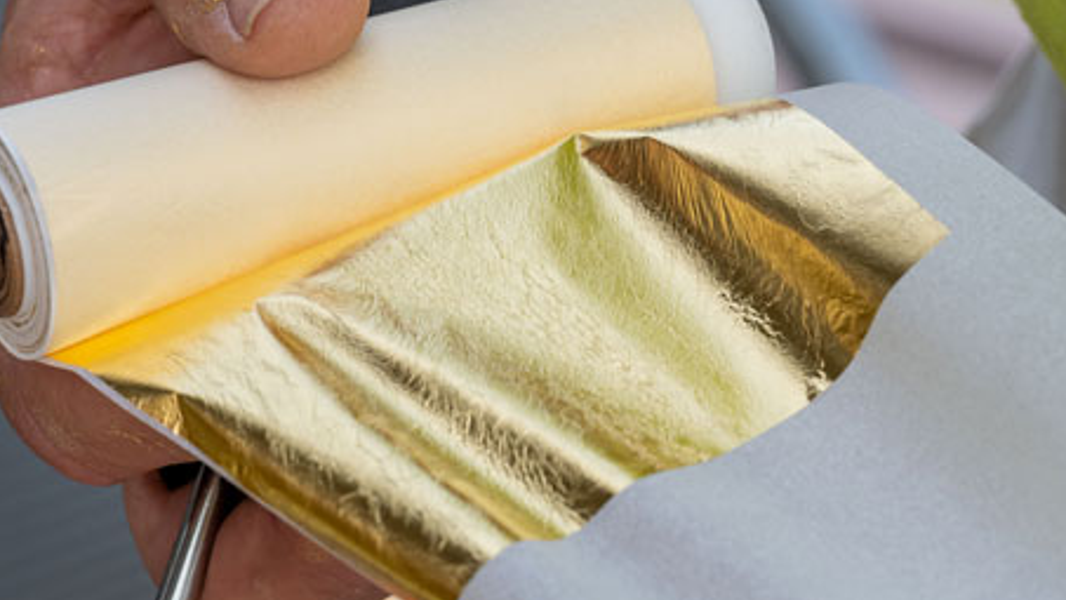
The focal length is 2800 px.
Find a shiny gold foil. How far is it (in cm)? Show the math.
Pixel: (530, 342)
Endpoints: (198, 448), (925, 215)
Apparent size = √((925 - 198)² + (448 - 215)²) = 763 px
Real size ≈ 7.7 cm
Depth = focal length × real size / apparent size = 2800 × 7.7 / 763 = 28.3 cm
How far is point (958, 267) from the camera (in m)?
0.281
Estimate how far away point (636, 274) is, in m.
0.289
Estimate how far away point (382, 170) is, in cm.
29.5
